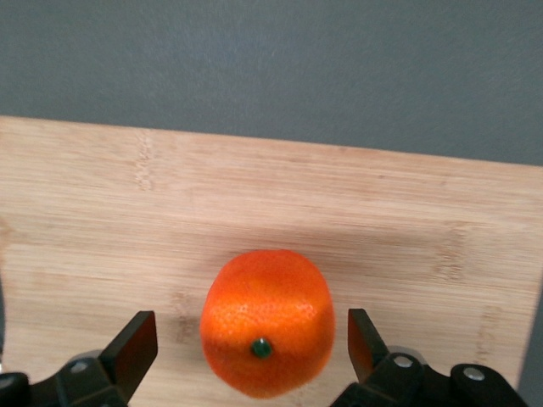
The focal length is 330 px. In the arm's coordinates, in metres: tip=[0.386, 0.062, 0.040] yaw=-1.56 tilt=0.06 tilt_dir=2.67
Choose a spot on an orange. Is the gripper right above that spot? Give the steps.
Orange: at (268, 322)
Spot straight below the gripper: (253, 331)
Offset right in the picture ≈ 0.009 m
Offset up in the picture ≈ 0.016 m
Picture right, in the arm's axes = (cos(yaw), sin(yaw)) = (cos(-1.56), sin(-1.56)) = (0.011, -1.000)
Picture up, in the arm's axes = (-sin(yaw), cos(yaw)) = (1.000, 0.011)
Move = offset right · picture right + offset up · picture up = 0.009 · (0.011, -1.000) + 0.016 · (1.000, 0.011) = (0.016, -0.009) m
New position = tip + move = (0.386, 0.062) + (0.016, -0.009) = (0.402, 0.053) m
Length of the move = √(0.016² + (-0.009)²) = 0.018 m
Lined up (within 0.02 m)? 0.018 < 0.02, so yes
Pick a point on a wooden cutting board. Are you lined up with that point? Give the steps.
Wooden cutting board: at (123, 220)
Spot straight below the gripper: (253, 331)
Offset right in the picture ≈ -0.078 m
Offset up in the picture ≈ 0.052 m
Picture right, in the arm's axes = (cos(yaw), sin(yaw)) = (cos(-1.56), sin(-1.56)) = (0.011, -1.000)
Picture up, in the arm's axes = (-sin(yaw), cos(yaw)) = (1.000, 0.011)
Move = offset right · picture right + offset up · picture up = -0.078 · (0.011, -1.000) + 0.052 · (1.000, 0.011) = (0.051, 0.079) m
New position = tip + move = (0.386, 0.062) + (0.051, 0.079) = (0.437, 0.141) m
Length of the move = √(0.051² + 0.079²) = 0.094 m
Lined up (within 0.02 m)? 0.094 ≥ 0.02, so no
